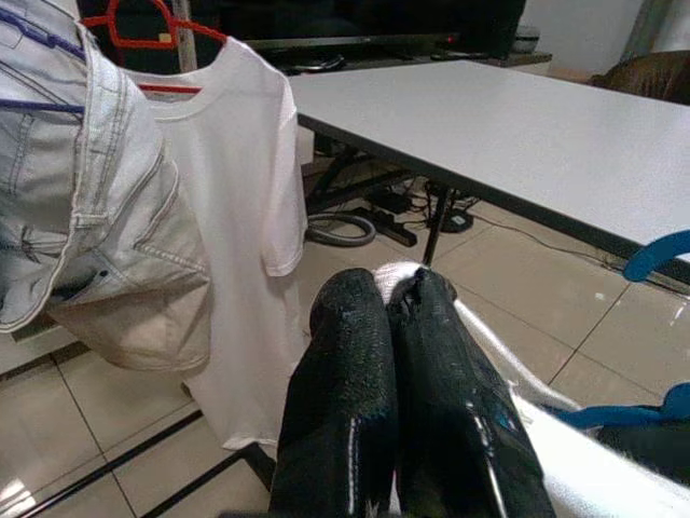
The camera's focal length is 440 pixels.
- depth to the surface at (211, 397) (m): 0.850
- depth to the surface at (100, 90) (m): 0.372
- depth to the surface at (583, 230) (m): 0.373
